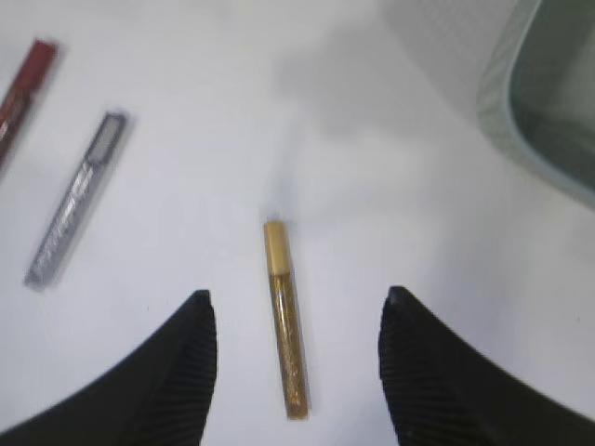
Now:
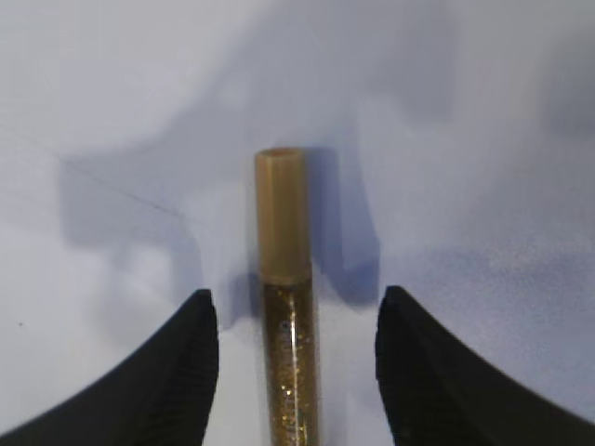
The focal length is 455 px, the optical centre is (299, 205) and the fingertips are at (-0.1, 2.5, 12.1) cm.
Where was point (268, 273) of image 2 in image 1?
[271, 270]
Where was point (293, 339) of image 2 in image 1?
[280, 300]
